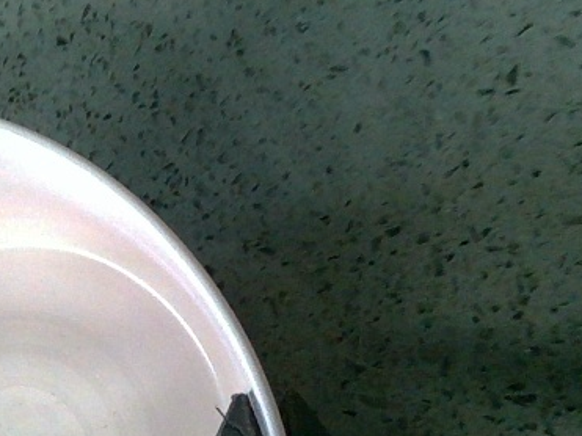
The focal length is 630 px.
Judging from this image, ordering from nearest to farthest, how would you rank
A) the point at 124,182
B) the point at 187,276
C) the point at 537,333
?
the point at 187,276, the point at 537,333, the point at 124,182

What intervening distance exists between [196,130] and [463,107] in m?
0.058

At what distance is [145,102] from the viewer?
150mm

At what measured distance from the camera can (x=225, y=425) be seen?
8.6cm

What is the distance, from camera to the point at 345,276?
0.133m

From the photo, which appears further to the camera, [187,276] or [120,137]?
[120,137]

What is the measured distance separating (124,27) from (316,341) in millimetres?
90

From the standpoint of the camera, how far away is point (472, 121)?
0.136 meters

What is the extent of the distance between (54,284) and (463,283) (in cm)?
8.4

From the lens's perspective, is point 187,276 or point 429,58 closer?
point 187,276

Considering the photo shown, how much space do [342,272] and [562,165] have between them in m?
0.048

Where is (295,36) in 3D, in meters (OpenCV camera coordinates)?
(0.001, -0.041, 0.147)

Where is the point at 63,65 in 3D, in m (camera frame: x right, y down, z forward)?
(-0.058, -0.039, 0.156)

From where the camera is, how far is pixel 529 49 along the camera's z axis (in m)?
0.137

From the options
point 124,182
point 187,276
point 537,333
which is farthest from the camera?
point 124,182

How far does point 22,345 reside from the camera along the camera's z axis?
12.5 centimetres

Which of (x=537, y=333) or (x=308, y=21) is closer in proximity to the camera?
(x=537, y=333)

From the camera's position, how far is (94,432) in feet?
0.403

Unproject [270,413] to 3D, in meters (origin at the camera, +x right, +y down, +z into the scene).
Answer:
(-0.003, 0.025, 0.079)

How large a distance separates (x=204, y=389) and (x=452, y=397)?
49 mm

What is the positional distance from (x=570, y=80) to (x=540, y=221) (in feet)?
0.097

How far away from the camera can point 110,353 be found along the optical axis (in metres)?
0.124

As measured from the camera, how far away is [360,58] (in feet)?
0.469
